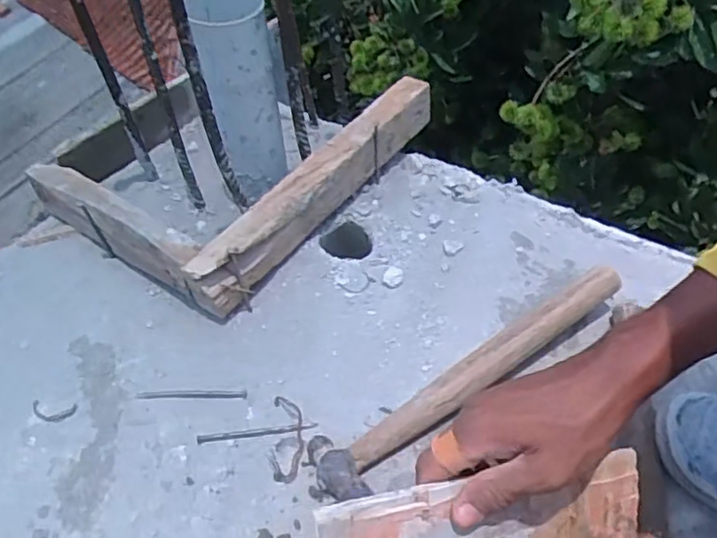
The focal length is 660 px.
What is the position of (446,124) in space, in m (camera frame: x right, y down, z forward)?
(0.243, -0.397, 1.823)

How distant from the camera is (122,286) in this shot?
71.3cm

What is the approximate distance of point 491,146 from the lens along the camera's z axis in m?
1.723

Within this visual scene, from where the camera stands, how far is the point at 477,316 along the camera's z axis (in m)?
0.662

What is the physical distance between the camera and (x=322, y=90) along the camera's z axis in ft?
7.642

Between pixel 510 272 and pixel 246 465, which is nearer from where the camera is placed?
pixel 246 465

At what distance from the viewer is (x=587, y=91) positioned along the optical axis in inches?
48.54

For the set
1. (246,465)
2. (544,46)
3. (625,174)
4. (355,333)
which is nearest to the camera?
(246,465)

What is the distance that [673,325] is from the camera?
1.268ft

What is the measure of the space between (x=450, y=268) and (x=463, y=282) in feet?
0.075

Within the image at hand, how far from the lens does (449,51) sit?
1609 mm

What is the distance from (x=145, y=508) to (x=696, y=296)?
1.466ft

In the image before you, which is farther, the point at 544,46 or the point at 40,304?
the point at 544,46

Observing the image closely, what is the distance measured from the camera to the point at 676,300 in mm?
402

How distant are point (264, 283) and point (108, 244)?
185mm

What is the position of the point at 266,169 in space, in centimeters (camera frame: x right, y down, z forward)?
(-10.2, -11.1, 73.8)

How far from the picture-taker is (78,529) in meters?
0.537

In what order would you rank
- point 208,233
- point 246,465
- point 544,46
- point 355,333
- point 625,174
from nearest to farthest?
point 246,465
point 355,333
point 208,233
point 544,46
point 625,174

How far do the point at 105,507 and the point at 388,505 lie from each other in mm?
274

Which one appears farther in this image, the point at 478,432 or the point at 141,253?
the point at 141,253

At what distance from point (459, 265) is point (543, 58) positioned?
70.1cm

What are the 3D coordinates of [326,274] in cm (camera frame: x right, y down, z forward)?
(-3.5, 0.6, 70.7)

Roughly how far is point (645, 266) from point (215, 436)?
46.6 cm
